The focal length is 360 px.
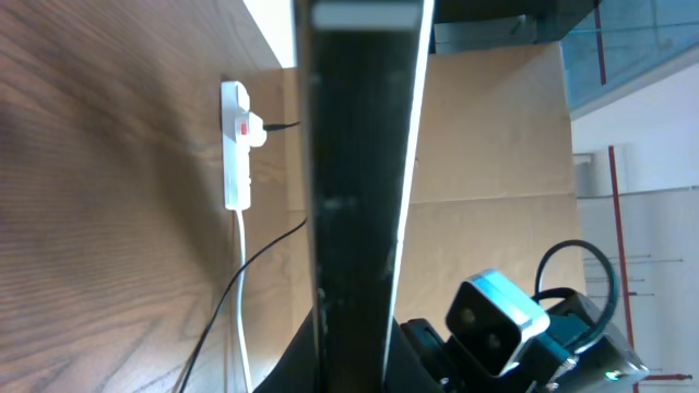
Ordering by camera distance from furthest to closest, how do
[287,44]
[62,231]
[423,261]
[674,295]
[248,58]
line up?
[674,295]
[423,261]
[287,44]
[248,58]
[62,231]

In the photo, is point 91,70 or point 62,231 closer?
point 62,231

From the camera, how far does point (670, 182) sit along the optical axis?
2691 millimetres

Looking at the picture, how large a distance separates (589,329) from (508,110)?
83.5 cm

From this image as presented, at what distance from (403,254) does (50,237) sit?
2.618 feet

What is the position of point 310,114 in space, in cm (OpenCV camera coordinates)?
(-0.5, -0.9, 4.0)

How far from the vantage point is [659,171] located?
9.504ft

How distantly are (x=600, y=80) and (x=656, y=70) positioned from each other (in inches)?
68.19

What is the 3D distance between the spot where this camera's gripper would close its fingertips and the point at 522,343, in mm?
120

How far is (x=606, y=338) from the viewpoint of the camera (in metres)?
0.22

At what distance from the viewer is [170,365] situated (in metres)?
0.39

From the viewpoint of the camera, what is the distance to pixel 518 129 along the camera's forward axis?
0.94 m

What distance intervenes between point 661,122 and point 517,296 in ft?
8.31

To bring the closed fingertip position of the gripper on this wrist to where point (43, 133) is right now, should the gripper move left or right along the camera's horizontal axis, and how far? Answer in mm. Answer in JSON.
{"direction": "left", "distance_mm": 217}

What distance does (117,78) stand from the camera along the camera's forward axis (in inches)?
12.79

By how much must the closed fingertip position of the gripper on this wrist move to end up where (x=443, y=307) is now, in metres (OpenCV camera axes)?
(0.244, 0.260, 0.846)

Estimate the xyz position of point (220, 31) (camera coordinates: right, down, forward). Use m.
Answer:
(-0.215, -0.269, 0.572)

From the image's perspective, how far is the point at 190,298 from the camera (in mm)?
439

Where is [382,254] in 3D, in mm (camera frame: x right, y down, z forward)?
(4, 8, 50)

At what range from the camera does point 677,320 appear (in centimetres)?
285.1

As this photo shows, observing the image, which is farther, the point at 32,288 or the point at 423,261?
the point at 423,261

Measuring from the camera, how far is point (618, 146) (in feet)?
9.05

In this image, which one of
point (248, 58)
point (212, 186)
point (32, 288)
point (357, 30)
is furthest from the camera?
point (248, 58)

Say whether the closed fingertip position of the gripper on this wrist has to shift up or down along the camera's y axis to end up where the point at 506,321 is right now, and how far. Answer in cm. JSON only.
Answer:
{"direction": "down", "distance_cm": 2.8}

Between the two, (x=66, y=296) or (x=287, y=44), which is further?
(x=287, y=44)

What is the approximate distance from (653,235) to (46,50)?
376.5 centimetres

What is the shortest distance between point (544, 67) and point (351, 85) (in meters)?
1.09
